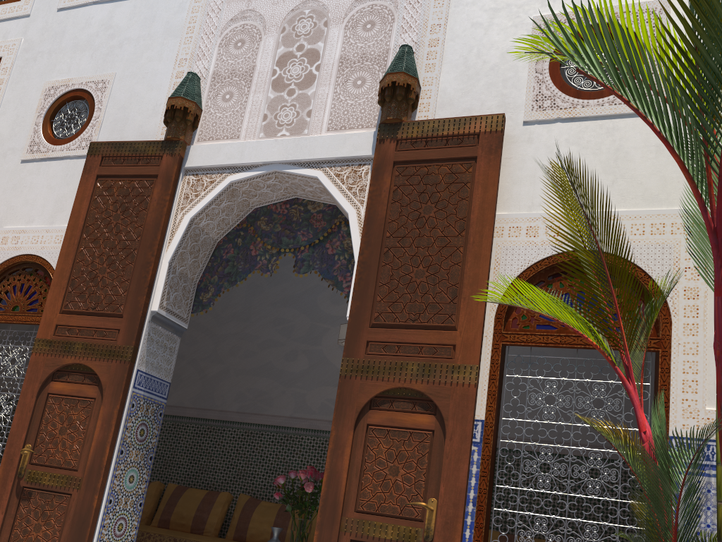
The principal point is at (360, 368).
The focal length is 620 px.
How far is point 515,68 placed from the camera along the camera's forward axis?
279cm

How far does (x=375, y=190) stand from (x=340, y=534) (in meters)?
1.50

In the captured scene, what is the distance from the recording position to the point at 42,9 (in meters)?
4.05

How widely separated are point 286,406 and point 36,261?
7.81ft

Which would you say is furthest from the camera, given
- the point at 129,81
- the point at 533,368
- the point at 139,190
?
the point at 533,368

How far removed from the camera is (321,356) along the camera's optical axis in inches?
209

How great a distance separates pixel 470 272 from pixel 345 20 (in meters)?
1.64

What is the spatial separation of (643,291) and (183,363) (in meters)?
4.36

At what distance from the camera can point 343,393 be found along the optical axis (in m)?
2.55

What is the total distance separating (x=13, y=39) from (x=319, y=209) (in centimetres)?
257

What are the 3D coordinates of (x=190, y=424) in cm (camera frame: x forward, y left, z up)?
(555, 153, -50)

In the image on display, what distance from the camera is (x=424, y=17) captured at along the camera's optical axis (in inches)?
119

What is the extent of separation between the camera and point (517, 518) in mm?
2293

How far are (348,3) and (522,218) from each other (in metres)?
1.59

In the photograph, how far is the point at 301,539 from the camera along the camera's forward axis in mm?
3494

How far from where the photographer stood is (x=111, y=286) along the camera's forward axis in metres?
3.10

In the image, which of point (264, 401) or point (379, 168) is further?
point (264, 401)

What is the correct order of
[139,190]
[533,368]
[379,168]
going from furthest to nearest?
[533,368], [139,190], [379,168]

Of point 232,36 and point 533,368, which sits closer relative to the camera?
point 232,36

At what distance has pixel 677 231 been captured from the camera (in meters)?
2.36

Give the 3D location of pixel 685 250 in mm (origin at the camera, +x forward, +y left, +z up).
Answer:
(2332, -1226, 444)

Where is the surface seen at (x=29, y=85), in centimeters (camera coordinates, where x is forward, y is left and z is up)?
(388, 208, 178)

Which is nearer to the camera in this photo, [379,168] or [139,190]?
[379,168]
